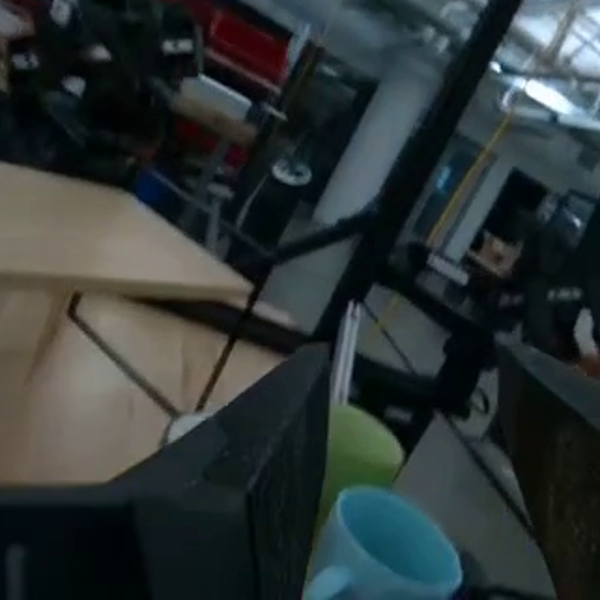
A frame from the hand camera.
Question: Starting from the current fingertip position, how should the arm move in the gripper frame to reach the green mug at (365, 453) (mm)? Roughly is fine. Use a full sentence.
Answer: To bring the fingertips to the green mug at (365, 453), the gripper must move 12 mm to the left, 224 mm down and 275 mm forward.

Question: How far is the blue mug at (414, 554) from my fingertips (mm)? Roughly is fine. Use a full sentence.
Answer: Measured at the fingertips, my distance to the blue mug at (414, 554) is 350 mm.

